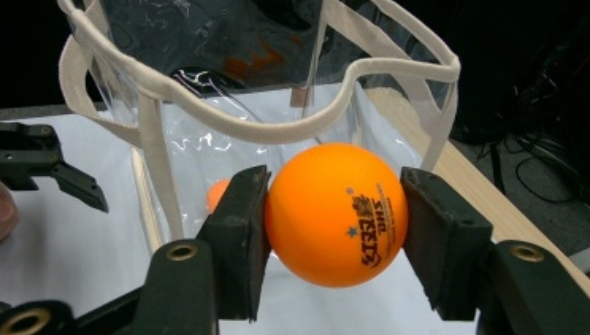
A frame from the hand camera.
What distance is the spot at pixel (x=470, y=51) from the camera at? (in inches) Tell me briefly.

Somewhere near 51.8 in.

Give me the range from the camera to the spot at pixel (x=219, y=113). (in inches) Tell me briefly.

It's 5.4 in away.

How far would I have to move to get from the spot at pixel (x=219, y=113) to the spot at pixel (x=521, y=135) in a straight line? (in inches) Tell me briefly.

Roughly 74.2 in in a straight line.

What distance separates the spot at pixel (x=497, y=156) from the spot at pixel (x=470, y=51)? (in inches) Tell me briefly.

19.3 in or so.

